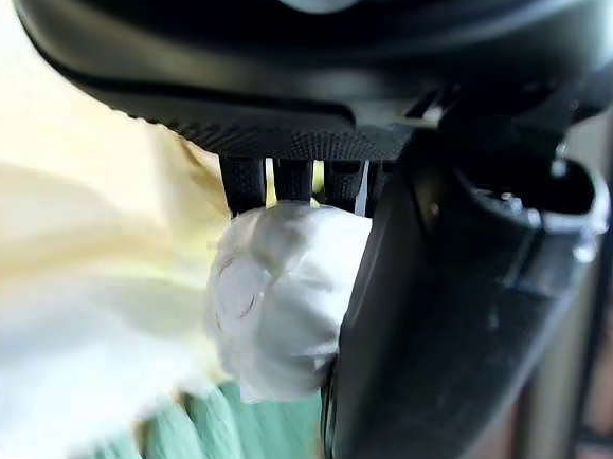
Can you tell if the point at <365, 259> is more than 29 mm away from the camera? yep
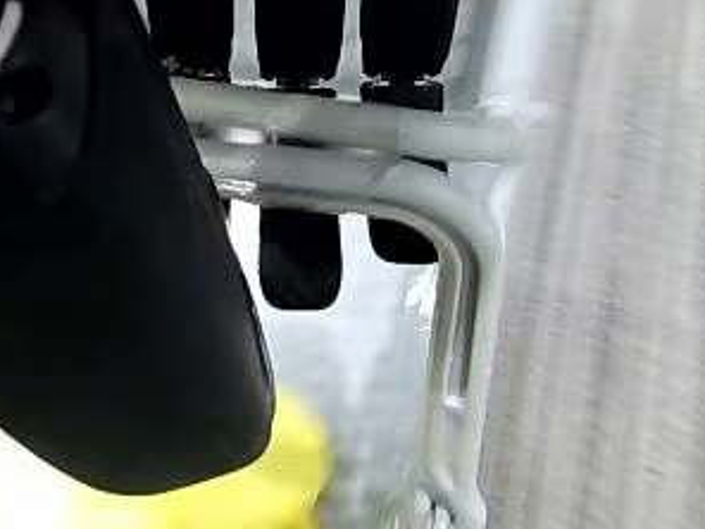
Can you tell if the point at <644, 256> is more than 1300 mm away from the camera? nope
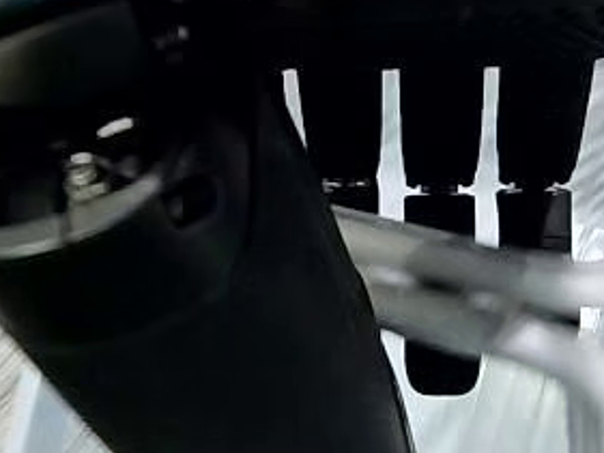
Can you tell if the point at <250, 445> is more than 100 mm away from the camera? nope
